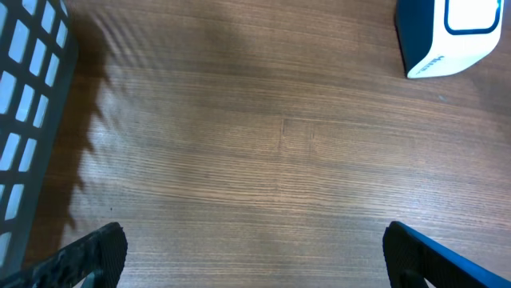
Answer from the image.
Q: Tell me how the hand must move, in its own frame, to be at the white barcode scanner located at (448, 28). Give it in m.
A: right 0.205 m, up 0.063 m, forward 0.231 m
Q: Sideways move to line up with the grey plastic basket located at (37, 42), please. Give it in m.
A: left 0.164 m
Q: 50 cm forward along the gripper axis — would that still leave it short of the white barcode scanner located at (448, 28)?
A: no
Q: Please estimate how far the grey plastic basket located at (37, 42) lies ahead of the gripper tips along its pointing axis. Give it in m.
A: 0.136 m
